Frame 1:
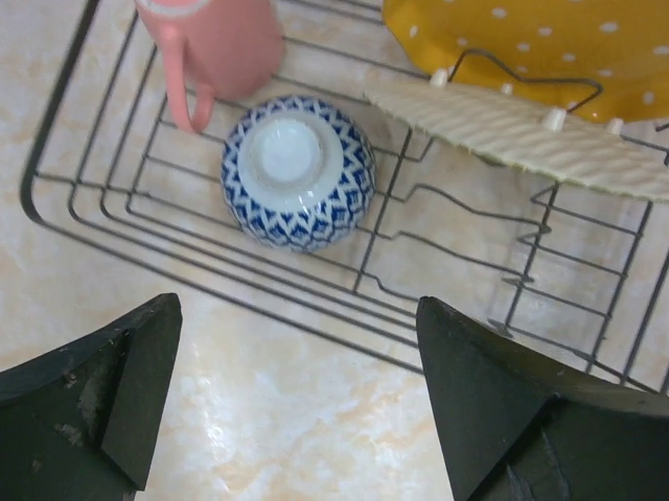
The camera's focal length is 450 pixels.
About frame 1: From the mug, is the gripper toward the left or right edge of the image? Right
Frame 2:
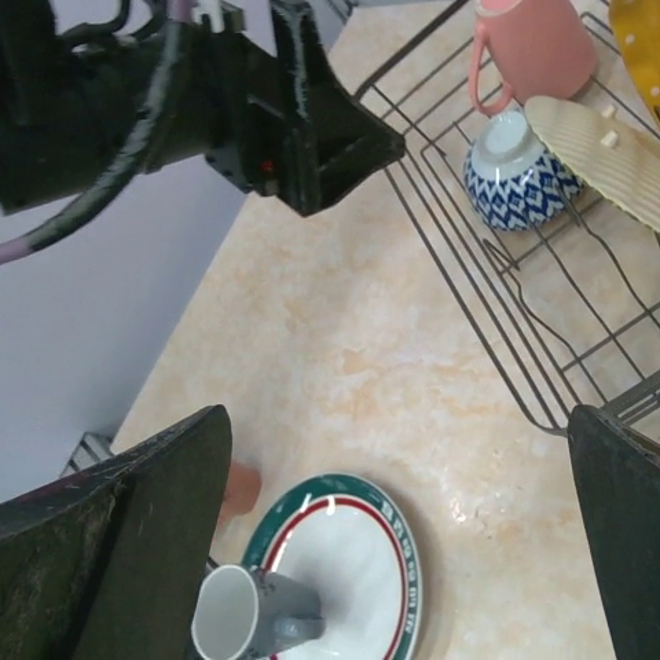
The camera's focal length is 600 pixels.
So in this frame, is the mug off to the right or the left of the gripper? Right
